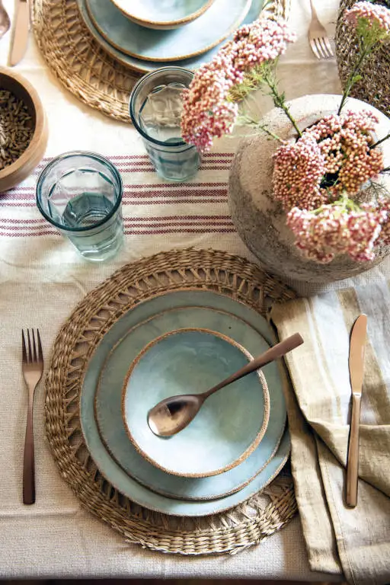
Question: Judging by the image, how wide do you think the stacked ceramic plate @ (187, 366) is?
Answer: 10.2 inches

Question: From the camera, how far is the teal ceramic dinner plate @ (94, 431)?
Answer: 38.5 inches

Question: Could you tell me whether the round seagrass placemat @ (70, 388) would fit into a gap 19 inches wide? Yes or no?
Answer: yes

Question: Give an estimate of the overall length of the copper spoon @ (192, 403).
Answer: 7.9 inches

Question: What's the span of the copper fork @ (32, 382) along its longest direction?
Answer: 8.4 inches

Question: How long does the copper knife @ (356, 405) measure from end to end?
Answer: 8.8 inches

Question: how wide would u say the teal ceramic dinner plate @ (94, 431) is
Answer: 10.2 inches

